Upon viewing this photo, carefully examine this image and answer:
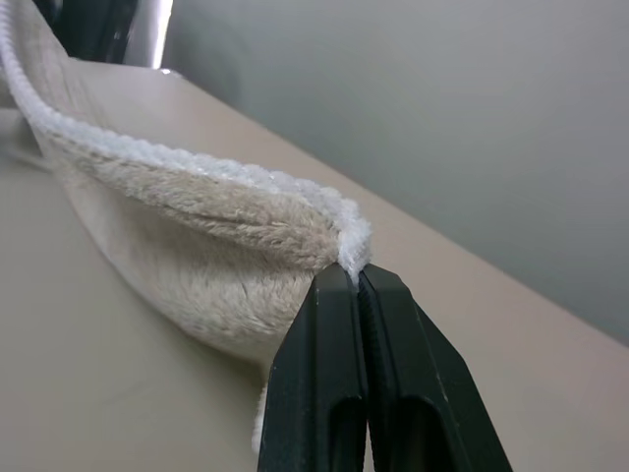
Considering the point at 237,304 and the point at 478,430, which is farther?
the point at 237,304

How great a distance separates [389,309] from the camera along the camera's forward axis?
0.072 meters

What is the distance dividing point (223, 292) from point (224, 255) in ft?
0.041

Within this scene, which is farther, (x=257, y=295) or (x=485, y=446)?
(x=257, y=295)

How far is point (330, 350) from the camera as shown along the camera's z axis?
0.064m

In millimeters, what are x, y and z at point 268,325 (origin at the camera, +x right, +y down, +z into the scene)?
(-11, 25, 110)

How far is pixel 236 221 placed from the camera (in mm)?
109

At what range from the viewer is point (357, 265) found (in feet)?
0.294

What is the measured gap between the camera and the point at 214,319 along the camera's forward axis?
0.127 metres

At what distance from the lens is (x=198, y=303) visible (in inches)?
5.25

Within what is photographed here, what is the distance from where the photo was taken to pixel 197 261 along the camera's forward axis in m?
0.130

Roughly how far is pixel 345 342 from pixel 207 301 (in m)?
0.074

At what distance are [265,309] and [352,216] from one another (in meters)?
0.036

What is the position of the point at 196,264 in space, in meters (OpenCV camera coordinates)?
(-0.038, 0.009, 0.131)

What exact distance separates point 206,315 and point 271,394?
0.240ft

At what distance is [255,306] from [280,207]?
0.030m

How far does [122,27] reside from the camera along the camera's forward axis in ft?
3.006

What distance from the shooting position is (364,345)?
0.074 meters

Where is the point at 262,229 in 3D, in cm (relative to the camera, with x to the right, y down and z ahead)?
(-1.2, -0.2, 10.6)
